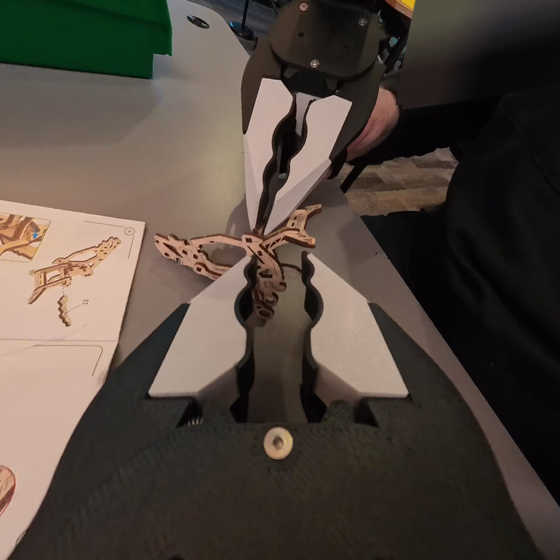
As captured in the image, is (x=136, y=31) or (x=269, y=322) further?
(x=136, y=31)

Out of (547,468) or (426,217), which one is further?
(426,217)

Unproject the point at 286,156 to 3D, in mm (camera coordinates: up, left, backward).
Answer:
(101, -5, -192)

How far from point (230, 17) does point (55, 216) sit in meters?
3.46

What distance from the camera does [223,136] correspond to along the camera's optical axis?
0.26m

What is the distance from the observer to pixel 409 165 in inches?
87.13

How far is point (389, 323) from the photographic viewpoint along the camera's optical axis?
8.4 cm

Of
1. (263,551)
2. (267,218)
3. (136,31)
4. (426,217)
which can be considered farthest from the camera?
(426,217)

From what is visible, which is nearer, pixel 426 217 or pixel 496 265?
pixel 496 265

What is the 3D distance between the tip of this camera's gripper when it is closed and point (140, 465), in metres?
0.12

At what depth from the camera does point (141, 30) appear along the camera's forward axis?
0.22 m

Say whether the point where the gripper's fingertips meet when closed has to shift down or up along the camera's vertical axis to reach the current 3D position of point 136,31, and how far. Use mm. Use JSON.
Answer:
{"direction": "up", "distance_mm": 221}

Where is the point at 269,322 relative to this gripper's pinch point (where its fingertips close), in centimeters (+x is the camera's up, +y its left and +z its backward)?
(-4.7, 0.8, -2.5)

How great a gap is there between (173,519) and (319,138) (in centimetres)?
17.7

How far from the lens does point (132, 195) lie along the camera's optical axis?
185mm

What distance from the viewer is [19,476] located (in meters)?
0.09

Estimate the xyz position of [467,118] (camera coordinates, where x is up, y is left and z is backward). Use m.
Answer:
(0.181, -0.211, -0.264)

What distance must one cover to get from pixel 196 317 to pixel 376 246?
23.7 centimetres

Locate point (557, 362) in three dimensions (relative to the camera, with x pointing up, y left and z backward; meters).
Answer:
(-0.060, -0.201, -0.170)

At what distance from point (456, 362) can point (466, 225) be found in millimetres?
131

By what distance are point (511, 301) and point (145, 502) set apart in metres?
0.25

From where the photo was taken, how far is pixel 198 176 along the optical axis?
221 millimetres

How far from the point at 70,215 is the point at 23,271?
0.05 metres

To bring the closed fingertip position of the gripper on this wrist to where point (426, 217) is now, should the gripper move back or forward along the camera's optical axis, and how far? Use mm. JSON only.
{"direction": "forward", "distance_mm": 187}

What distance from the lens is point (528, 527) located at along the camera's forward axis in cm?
17.3

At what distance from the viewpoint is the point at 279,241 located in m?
0.14

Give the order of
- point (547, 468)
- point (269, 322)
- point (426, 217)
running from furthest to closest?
1. point (426, 217)
2. point (547, 468)
3. point (269, 322)
